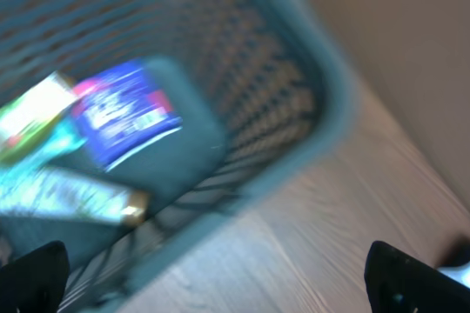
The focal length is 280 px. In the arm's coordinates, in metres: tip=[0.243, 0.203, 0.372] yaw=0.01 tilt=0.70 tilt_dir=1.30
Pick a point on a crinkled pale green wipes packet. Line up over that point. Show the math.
Crinkled pale green wipes packet: at (25, 135)
Spot straight below the gripper: (156, 225)
Offset right in the picture ≈ -0.183 m
Offset up in the picture ≈ 0.119 m
Picture right, in the arm's axes = (cos(yaw), sin(yaw)) = (cos(0.01), sin(0.01)) = (1.000, 0.010)
Picture up, in the arm's axes = (-sin(yaw), cos(yaw)) = (-0.010, 1.000)
Move = offset right × picture right + offset up × picture up = -0.183 × (1.000, 0.010) + 0.119 × (-0.010, 1.000) = (-0.184, 0.117) m
Target = tip + move = (0.243, 0.203) + (-0.184, 0.117) = (0.059, 0.320) m
Distance to move = √((-0.184)² + 0.117²) = 0.218 m
Already lined up (within 0.02 m)? 0.218 ≥ 0.02, so no
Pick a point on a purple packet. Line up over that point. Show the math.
Purple packet: at (124, 116)
Spot straight below the gripper: (156, 225)
Offset right in the picture ≈ -0.056 m
Offset up in the picture ≈ 0.155 m
Picture right, in the arm's axes = (cos(yaw), sin(yaw)) = (cos(0.01), sin(0.01)) = (1.000, 0.010)
Picture up, in the arm's axes = (-sin(yaw), cos(yaw)) = (-0.010, 1.000)
Move = offset right × picture right + offset up × picture up = -0.056 × (1.000, 0.010) + 0.155 × (-0.010, 1.000) = (-0.058, 0.154) m
Target = tip + move = (0.243, 0.203) + (-0.058, 0.154) = (0.185, 0.357) m
Distance to move = √((-0.058)² + 0.154²) = 0.165 m
Already lined up (within 0.02 m)? 0.165 ≥ 0.02, so no
